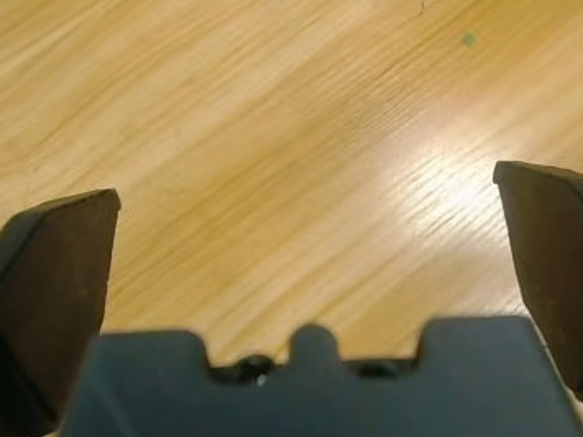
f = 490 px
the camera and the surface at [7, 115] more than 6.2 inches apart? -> Yes.
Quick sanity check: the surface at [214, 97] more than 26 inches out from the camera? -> No.
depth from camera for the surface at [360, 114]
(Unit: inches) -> 10.8 inches.
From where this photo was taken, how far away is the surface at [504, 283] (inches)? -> 10.6 inches.
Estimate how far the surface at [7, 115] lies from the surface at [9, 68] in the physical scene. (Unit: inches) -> 1.0 inches.
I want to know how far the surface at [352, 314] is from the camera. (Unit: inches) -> 10.3 inches.
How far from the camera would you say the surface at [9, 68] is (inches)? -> 10.5 inches.
